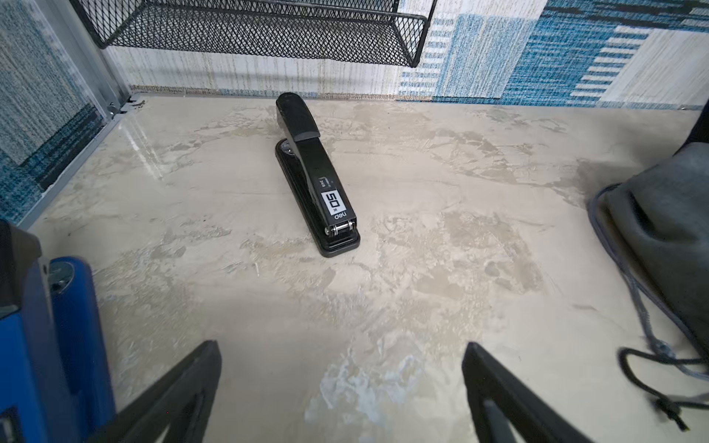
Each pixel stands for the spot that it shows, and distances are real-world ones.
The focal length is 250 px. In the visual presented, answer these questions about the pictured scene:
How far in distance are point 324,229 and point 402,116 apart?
0.780 feet

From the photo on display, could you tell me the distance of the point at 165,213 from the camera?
0.709 ft

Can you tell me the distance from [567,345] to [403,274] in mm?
120

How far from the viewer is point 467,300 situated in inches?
7.46

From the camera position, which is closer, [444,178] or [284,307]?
[284,307]

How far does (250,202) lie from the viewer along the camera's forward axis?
0.230 meters

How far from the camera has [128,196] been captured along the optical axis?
225mm

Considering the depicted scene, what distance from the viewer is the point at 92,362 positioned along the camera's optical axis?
0.138 meters

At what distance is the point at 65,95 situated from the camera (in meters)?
0.311

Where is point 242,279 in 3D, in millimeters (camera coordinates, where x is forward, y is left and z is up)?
(184, 74, -45)

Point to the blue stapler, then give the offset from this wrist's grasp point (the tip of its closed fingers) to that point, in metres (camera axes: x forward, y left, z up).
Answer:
(57,326), offset (0.051, 0.168, -0.011)

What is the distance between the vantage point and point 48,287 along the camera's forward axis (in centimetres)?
16.0

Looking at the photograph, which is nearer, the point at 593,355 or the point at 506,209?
the point at 593,355

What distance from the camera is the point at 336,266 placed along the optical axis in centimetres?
19.7

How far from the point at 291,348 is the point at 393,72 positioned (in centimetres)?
39.5

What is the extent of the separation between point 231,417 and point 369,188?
198 millimetres

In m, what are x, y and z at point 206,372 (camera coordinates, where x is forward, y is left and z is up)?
(0.080, 0.044, -0.048)

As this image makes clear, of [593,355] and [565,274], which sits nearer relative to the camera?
[593,355]
